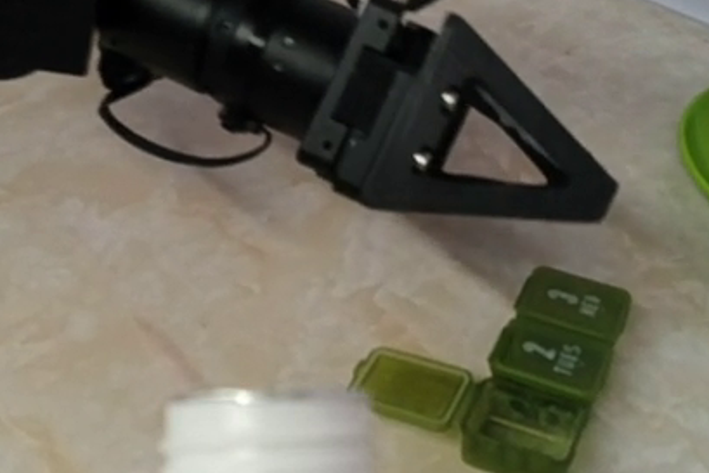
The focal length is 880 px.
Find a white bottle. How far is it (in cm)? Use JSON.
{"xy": [260, 465], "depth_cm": 8.0}
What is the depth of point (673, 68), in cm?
49.9
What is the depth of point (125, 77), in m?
0.366
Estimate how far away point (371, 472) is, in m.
0.086
